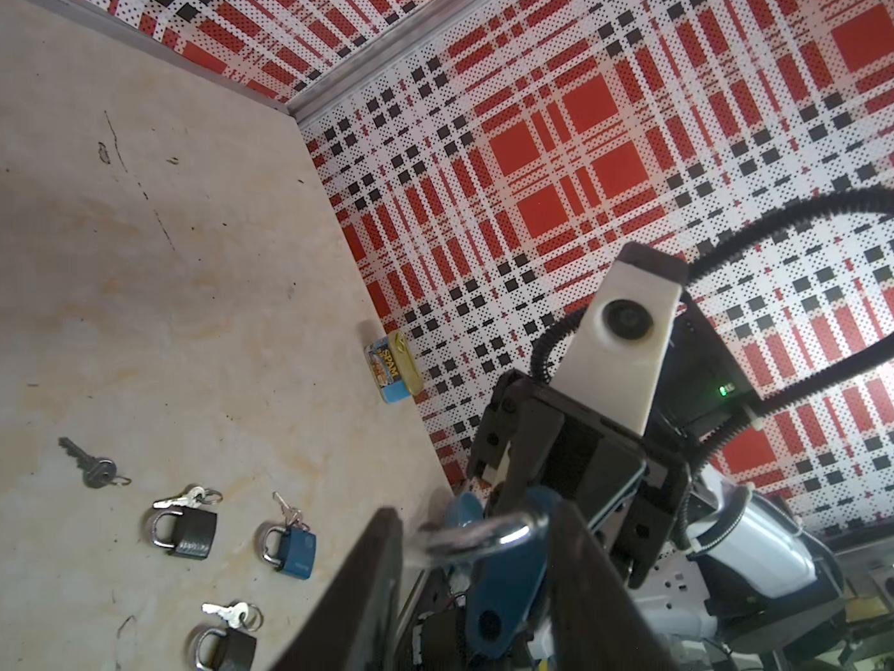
Is the black lock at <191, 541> closer to the image's right edge than to its left edge?
no
The key at <242, 616> lands on which side, left or right, if the image is flipped side-to-side?
right
If you stood opposite the camera facing the lens, which side is the black lock on, right or left?
right
Which side should I shove the key at <242, 616> from, left or right, so it slides out of the frame across the closer side edge?
right
